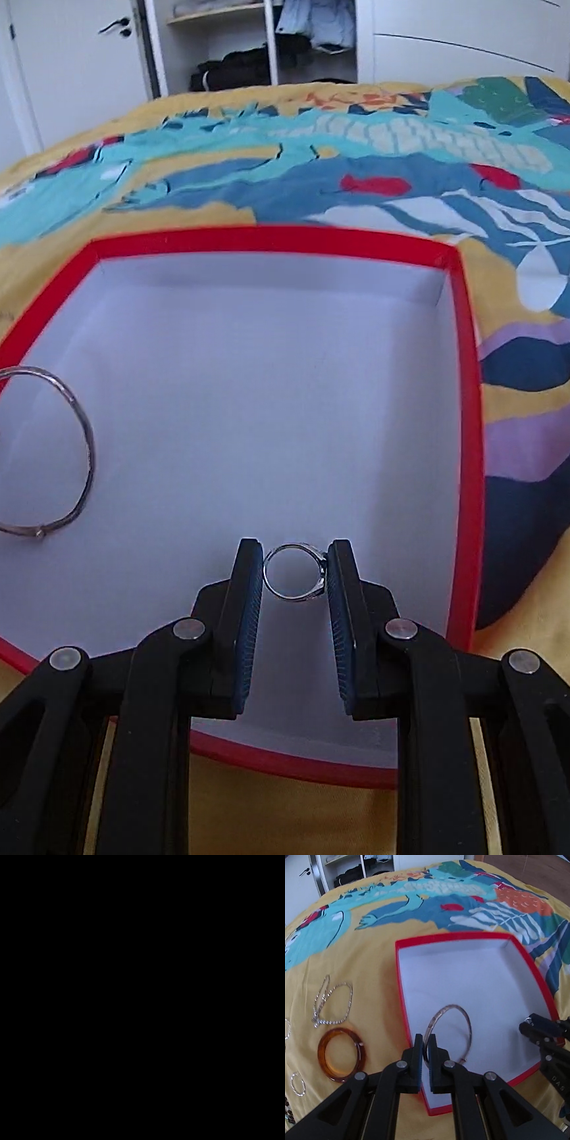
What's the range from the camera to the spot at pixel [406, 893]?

33.7 cm

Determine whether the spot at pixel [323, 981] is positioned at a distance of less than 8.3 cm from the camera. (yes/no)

no

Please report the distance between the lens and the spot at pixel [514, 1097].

4.1 cm

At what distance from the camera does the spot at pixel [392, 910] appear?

28.1 cm

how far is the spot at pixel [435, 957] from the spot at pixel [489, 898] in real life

40.7 cm

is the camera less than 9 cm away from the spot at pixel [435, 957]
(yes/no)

no

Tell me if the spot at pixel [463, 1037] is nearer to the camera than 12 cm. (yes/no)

no

